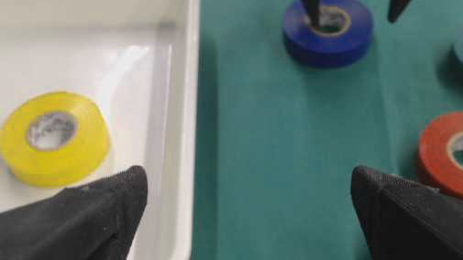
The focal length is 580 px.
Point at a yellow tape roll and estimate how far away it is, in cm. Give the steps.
Location: (54, 141)
Endpoints: (2, 157), (105, 123)
Span in pixels = √((105 - 2)² + (157 - 123)²) = 108 px
Real span ≈ 7.4 cm
Distance from the camera = focal length × real span / span in pixels = 580 × 7.4 / 108 = 39.7 cm
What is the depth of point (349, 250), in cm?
38.0
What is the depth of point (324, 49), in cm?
46.4
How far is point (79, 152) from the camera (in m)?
0.406
